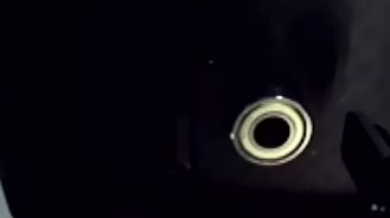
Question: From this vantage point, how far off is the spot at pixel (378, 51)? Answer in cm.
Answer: 18.4 cm

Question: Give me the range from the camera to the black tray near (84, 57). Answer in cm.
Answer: 18.5 cm

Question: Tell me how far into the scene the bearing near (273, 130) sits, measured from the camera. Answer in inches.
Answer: 7.8 in

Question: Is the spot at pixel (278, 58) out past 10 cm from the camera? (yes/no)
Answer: yes

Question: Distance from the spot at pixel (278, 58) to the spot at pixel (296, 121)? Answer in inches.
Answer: 1.1 in

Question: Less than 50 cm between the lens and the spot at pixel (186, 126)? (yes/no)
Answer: yes

